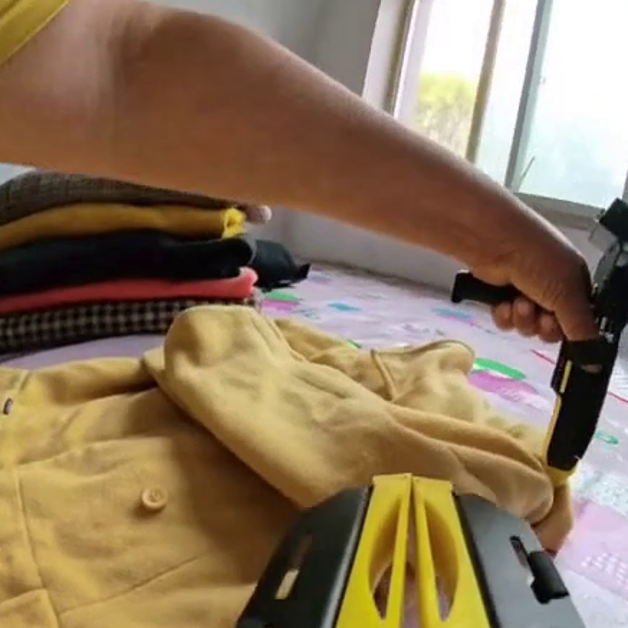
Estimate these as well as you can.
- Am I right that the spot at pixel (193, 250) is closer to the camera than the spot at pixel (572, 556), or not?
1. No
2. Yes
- 1. No
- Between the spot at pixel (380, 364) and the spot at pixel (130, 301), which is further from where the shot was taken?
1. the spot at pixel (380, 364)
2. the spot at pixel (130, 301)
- 2. the spot at pixel (130, 301)
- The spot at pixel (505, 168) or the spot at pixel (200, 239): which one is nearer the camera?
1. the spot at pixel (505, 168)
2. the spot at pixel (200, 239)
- 2. the spot at pixel (200, 239)
